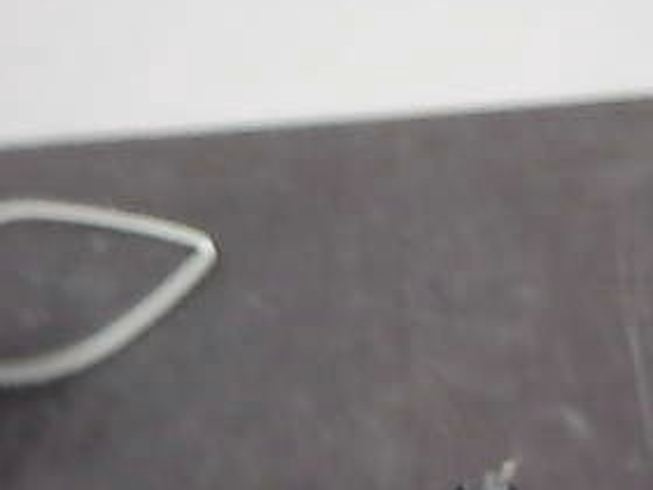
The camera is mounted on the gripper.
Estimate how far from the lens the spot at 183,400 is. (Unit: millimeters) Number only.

435

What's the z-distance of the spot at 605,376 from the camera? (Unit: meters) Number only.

0.414

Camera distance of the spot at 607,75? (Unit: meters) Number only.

0.747

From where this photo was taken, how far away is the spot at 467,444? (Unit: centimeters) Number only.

38.2

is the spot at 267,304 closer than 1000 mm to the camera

yes

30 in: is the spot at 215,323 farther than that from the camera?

no

